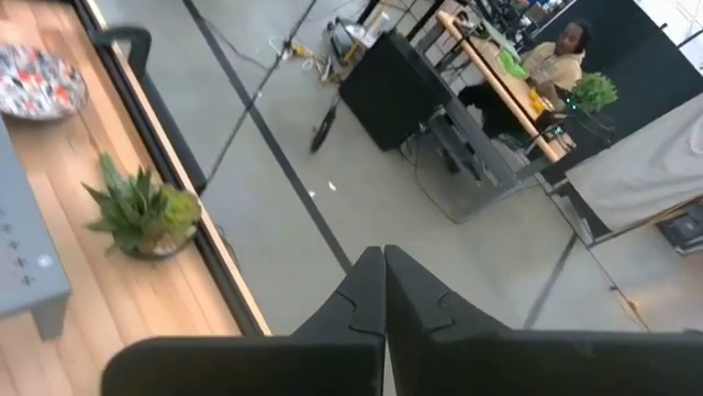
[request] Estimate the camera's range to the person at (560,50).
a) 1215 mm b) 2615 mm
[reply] b) 2615 mm
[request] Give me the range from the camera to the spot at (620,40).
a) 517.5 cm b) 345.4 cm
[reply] b) 345.4 cm
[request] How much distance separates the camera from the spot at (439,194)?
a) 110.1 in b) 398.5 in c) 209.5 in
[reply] a) 110.1 in
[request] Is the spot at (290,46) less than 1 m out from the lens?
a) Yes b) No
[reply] b) No
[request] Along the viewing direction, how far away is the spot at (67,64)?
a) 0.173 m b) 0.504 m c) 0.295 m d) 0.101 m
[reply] b) 0.504 m
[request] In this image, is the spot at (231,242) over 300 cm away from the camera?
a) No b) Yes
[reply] a) No
